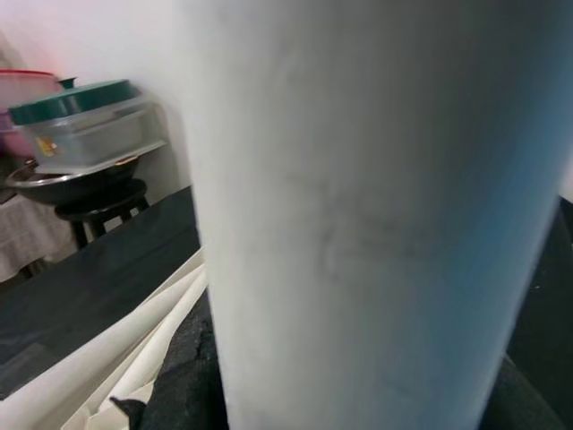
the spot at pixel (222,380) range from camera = 7 cm
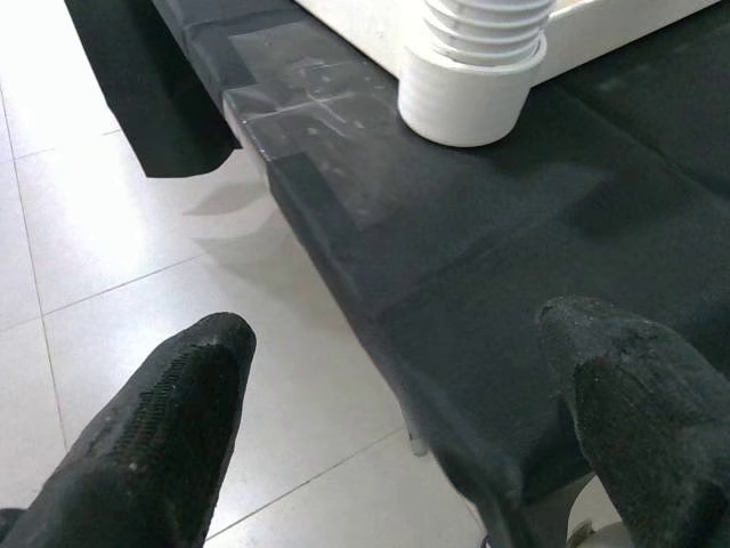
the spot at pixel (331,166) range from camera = 25 cm
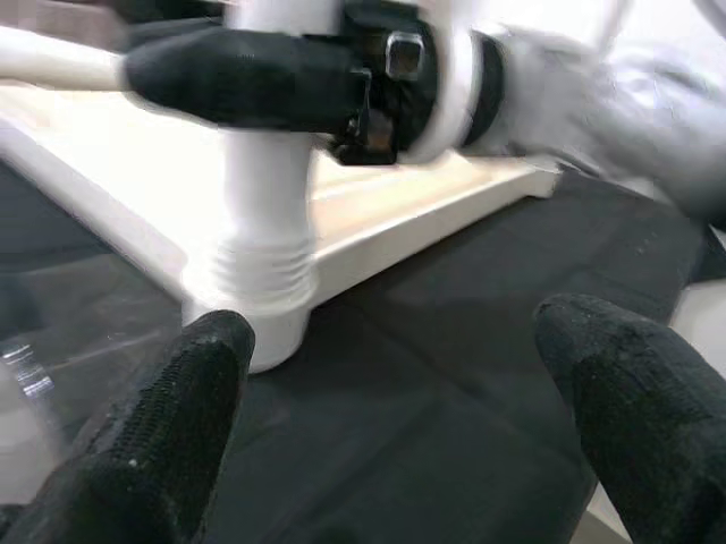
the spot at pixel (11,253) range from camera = 26 cm
